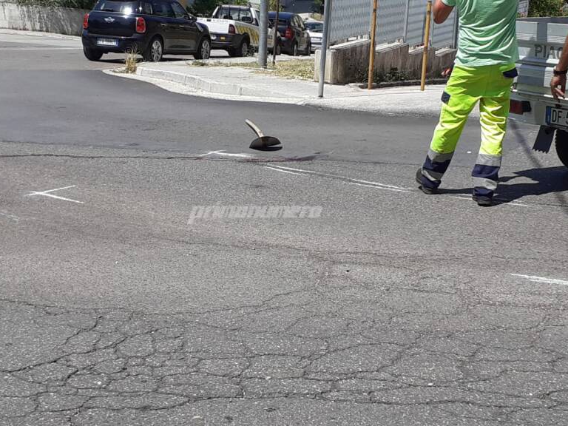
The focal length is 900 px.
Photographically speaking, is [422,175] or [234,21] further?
[234,21]

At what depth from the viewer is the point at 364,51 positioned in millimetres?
17355

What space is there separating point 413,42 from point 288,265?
14.5 metres

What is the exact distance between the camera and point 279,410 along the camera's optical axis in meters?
3.81

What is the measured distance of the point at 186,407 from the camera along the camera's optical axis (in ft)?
12.6

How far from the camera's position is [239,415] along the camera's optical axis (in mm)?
3762

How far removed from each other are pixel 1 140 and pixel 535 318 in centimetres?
700

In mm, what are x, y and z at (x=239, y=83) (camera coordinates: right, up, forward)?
(-789, 2313, 16186)

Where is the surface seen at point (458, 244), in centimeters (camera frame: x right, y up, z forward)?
(121, -22, 632)

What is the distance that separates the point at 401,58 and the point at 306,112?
546 centimetres

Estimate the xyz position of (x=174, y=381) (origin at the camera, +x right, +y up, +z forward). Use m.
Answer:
(-0.50, -0.76, 4.07)

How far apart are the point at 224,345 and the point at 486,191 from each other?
3.55 meters

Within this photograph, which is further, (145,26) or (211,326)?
(145,26)

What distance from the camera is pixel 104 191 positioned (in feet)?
25.3

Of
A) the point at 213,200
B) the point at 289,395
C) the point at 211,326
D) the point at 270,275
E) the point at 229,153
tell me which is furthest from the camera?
the point at 229,153

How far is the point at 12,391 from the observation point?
395cm

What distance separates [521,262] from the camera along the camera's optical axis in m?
5.92

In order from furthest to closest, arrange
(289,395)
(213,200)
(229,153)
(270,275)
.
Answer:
(229,153), (213,200), (270,275), (289,395)

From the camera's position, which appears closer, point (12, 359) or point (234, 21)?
point (12, 359)

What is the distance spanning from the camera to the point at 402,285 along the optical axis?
5.40 m

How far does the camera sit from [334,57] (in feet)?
54.3

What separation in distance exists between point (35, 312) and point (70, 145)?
206 inches

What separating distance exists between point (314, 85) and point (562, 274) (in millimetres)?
11378
